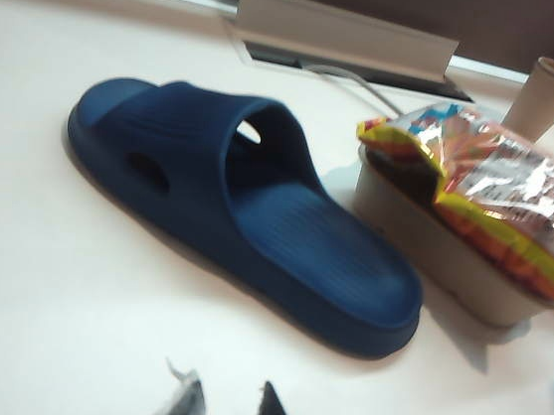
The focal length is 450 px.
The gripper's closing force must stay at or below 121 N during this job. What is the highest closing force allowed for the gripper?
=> The highest closing force allowed is 121 N.
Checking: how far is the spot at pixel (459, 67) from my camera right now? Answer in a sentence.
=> I'd estimate 82.0 cm.
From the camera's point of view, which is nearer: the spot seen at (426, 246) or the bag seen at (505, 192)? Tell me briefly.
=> the bag
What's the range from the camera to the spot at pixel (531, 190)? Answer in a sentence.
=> The spot at pixel (531, 190) sits about 28.0 cm away.
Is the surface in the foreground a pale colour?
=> Yes, it is whitish
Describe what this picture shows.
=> A single dark blue slide sandal lies on a white surface beside a beige container with a shiny, colourful plastic packet on top, with gripper tips just visible at the bottom edge.
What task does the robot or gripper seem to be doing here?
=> Possibly picking up footwear
